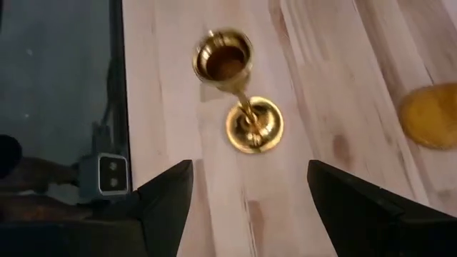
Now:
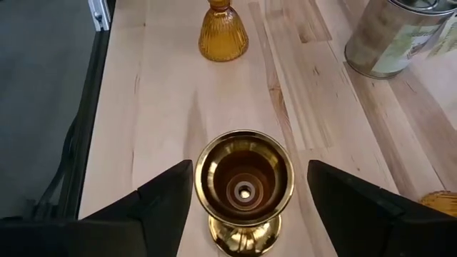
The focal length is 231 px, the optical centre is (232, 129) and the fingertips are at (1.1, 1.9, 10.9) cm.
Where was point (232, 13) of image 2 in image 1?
out of view
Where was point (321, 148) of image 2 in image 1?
[320, 62]
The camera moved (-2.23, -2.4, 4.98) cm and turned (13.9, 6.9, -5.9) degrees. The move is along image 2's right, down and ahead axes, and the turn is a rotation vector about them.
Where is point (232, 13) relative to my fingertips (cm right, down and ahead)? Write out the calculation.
Same point in image 1: out of view, so can't triangulate
Estimated depth ≈ 28.8 cm
Right of the camera = (x - centre x) × depth / focal length = (232 - 232) × 28.8 / 231 = 0.0 cm
Down from the camera = (y - centre y) × depth / focal length = (13 - 129) × 28.8 / 231 = -14.5 cm
Offset = (right, down, depth) - fingertips = (0.0, -14.5, 28.8) - (1.1, 1.9, 10.9) = (-1.1, -16.4, 17.9) cm
Is that point where the fingertips would close? no
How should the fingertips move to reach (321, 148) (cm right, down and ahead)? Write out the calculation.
Same point in image 1: (320, 62)
Lens distortion: small
With the camera's turn undone = (320, 62) rotated by (-13.9, -6.9, 5.9) degrees = (290, 128)
Shift in x = 290 - 321 = -31 px
Pixels from centre = 290 - 232 = 58 px
Depth = (focal length × move right - pixels from centre × move ahead) / shift = (231 × (-2.23) - 58 × 4.98) / (-31) = (-515.13 - 288.84) / (-31) = -803.97 / (-31) = 25.9 cm
Right of the camera = (x - centre x) × depth / focal length = (321 - 232) × 25.9 / 231 = 10.0 cm
Down from the camera = (y - centre y) × depth / focal length = (148 - 129) × 25.9 / 231 = 2.1 cm
Offset = (right, down, depth) - fingertips = (10.0, 2.1, 25.9) - (1.1, 1.9, 10.9) = (8.9, 0.2, 15.0) cm
Is that point where the fingertips would close? no
